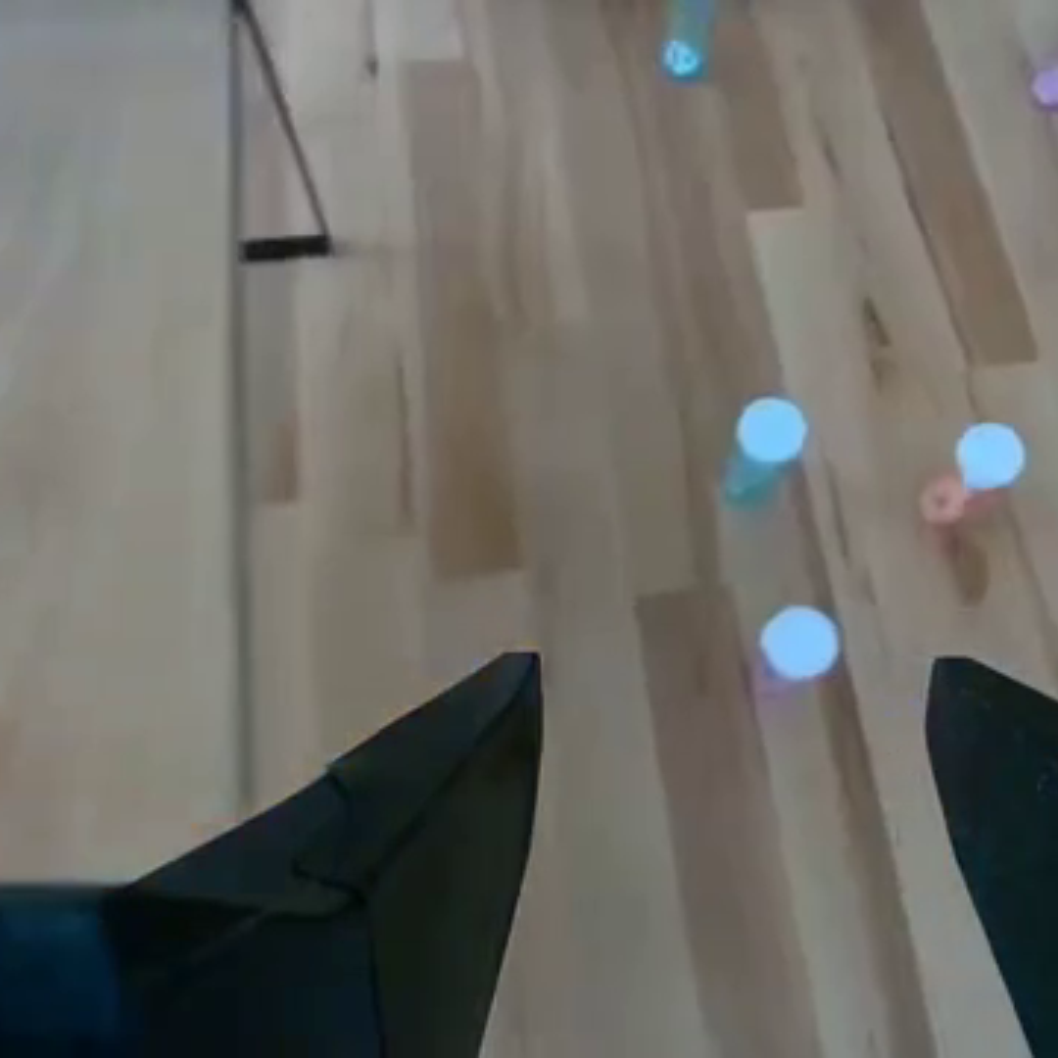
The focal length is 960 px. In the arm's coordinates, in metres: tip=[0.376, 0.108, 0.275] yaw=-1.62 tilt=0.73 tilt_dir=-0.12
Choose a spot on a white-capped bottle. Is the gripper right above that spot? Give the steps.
White-capped bottle: pixel (794, 645)
Going straight down, the gripper lands at: (651, 855)
Offset right in the picture: about 0.050 m
Offset up in the picture: about 0.070 m
Picture right, in the arm's axes = (cos(yaw), sin(yaw)) = (cos(-1.62), sin(-1.62)) = (-0.049, -0.999)
Picture up, in the arm's axes = (-sin(yaw), cos(yaw)) = (0.999, -0.049)
Move = offset right * picture right + offset up * picture up = 0.050 * (-0.049, -0.999) + 0.070 * (0.999, -0.049) = (0.067, -0.053) m
New position = tip + move = (0.376, 0.108) + (0.067, -0.053) = (0.443, 0.055) m
Length of the move = sqrt(0.067^2 + (-0.053)^2) = 0.085 m
Lined up (within 0.02 m)? 0.085 >= 0.02, so no
